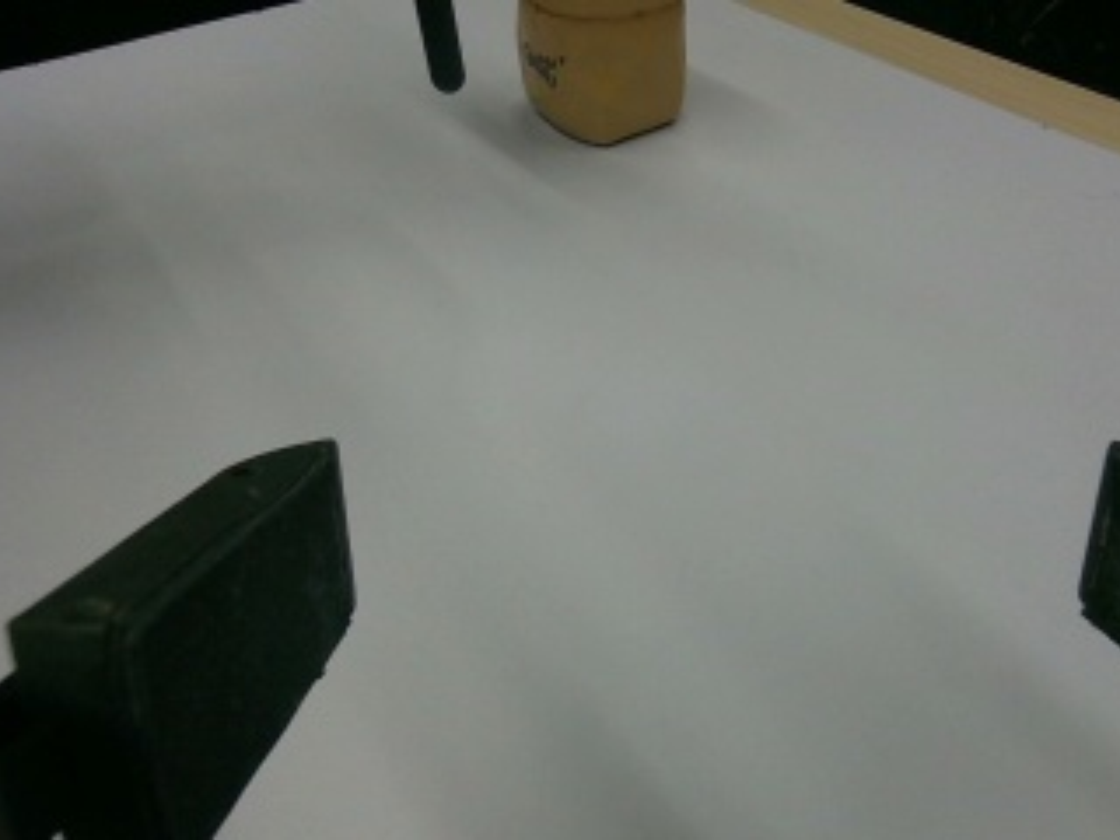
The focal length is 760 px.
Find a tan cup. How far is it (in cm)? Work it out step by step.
Pixel: (603, 47)
Edges: (523, 71), (684, 71)
Apparent span = 684 - 523 = 161 px
True span ≈ 7.3 cm
Distance from the camera = focal length · true span / apparent span = 760 · 7.3 / 161 = 34.5 cm
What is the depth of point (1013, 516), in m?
0.207
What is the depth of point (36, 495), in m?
0.220
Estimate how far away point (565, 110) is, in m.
0.342
